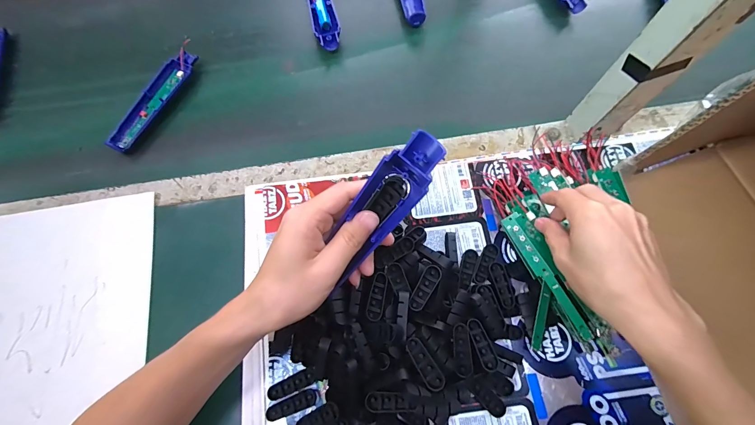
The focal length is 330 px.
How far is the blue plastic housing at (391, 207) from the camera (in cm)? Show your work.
Edge pixels: (429, 134), (336, 286)
True span: about 13.9 cm
Apparent span = sqrt((429 - 336)^2 + (286 - 134)^2) = 178 px
Depth = focal length * true span / apparent span = 330 * 13.9 / 178 = 25.8 cm
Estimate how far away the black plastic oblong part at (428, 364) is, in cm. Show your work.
Edge pixels: (410, 338), (440, 390)
True span: about 5.6 cm
Apparent span = sqrt((440 - 410)^2 + (390 - 338)^2) = 60 px
Depth = focal length * true span / apparent span = 330 * 5.6 / 60 = 30.8 cm
